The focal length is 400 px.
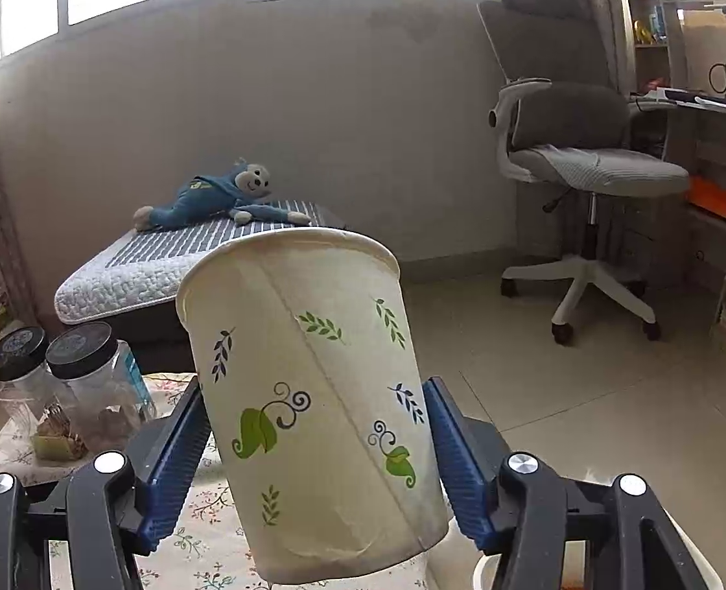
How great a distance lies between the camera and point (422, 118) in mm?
1218

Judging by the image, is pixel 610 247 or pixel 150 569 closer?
pixel 150 569

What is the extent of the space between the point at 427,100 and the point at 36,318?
1.640 metres

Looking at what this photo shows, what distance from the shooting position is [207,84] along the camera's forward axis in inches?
40.75

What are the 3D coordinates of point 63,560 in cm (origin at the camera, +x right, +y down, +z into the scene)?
(-30.1, 28.5, 25.9)

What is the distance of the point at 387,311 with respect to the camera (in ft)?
0.328

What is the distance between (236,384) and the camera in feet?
0.280

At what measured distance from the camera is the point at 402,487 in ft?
0.267

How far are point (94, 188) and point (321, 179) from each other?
2.524ft

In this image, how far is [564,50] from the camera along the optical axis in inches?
40.70

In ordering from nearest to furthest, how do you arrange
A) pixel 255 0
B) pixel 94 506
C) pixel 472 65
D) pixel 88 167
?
pixel 94 506
pixel 255 0
pixel 88 167
pixel 472 65

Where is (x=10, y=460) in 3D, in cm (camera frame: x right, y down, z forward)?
(-48.9, 24.4, 36.4)

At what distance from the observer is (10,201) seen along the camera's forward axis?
3.264ft

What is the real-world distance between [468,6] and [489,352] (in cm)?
112.9

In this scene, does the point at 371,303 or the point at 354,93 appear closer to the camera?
the point at 371,303

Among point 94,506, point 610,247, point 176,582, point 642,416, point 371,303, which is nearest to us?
point 94,506

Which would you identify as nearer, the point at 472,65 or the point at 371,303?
the point at 371,303

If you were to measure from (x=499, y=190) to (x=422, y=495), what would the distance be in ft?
4.741

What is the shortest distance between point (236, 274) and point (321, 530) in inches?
2.39

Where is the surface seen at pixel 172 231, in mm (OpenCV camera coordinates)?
(-454, -152, 878)

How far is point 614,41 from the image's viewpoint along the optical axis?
996mm

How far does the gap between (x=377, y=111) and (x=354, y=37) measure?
0.257 meters

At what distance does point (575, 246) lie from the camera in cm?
129.9
